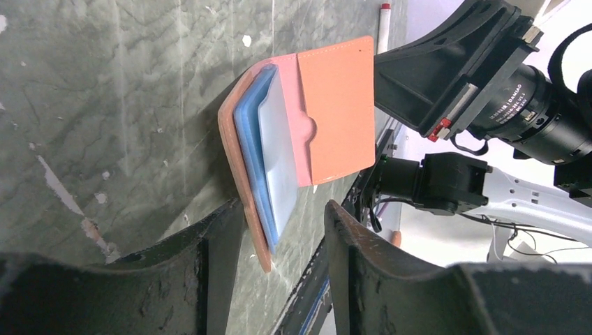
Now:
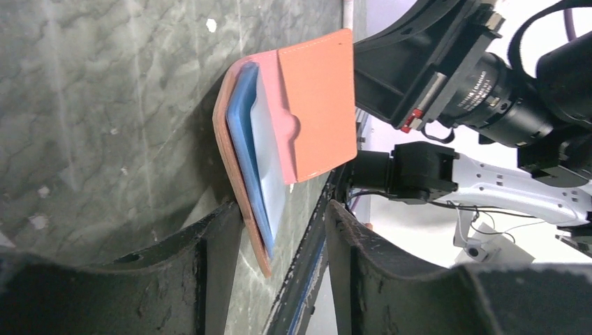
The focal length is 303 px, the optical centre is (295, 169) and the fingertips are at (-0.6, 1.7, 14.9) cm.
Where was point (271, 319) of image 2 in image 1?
[287, 309]
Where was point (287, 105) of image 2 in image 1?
[304, 107]
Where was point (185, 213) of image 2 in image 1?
[213, 203]
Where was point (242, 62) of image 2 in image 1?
[263, 64]
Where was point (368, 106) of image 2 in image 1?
[397, 113]
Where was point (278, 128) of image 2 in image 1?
[294, 130]
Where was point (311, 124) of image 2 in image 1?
[327, 127]
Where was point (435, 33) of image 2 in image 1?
[469, 44]
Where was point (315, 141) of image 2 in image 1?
[331, 144]
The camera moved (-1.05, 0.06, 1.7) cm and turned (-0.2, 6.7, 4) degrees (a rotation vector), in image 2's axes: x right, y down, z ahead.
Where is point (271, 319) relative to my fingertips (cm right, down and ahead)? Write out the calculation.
In image 1: (287, 309)
Lens distortion: small
Without the rotation = (287, 309) rotated by (0.2, -6.7, -4) degrees = (261, 310)
Shift in x = 261 - 271 = -10 px
Pixels from centre = 261 - 295 = -34 px
Depth = (focal length · move right - pixels from centre · move ahead) / shift = (303 · (-1.05) - (-34) · 1.7) / (-10) = (-318.15 - (-57.8)) / (-10) = -260.35 / (-10) = 26.0 cm
Right of the camera = (x - centre x) · depth / focal length = (271 - 295) · 26.0 / 303 = -2.1 cm
Down from the camera = (y - centre y) · depth / focal length = (319 - 169) · 26.0 / 303 = 12.9 cm
From the fingertips = (right, down, depth) - fingertips = (-2.1, 12.9, 26.0) - (-0.6, 1.7, 14.9) = (-1.5, 11.2, 11.1) cm
Between the fingers? no
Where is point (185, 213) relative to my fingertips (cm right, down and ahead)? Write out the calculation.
In image 1: (213, 203)
Lens distortion: small
Without the rotation = (213, 203) rotated by (0.2, -6.7, -4) degrees = (176, 210)
Shift in x = 176 - 185 = -9 px, too small to triangulate
Estimated depth ≈ 14.6 cm
Right of the camera = (x - centre x) · depth / focal length = (185 - 295) · 14.6 / 303 = -5.3 cm
Down from the camera = (y - centre y) · depth / focal length = (213 - 169) · 14.6 / 303 = 2.1 cm
From the fingertips = (right, down, depth) - fingertips = (-5.3, 2.1, 14.6) - (-0.6, 1.7, 14.9) = (-4.7, 0.4, -0.3) cm
Between the fingers? maybe
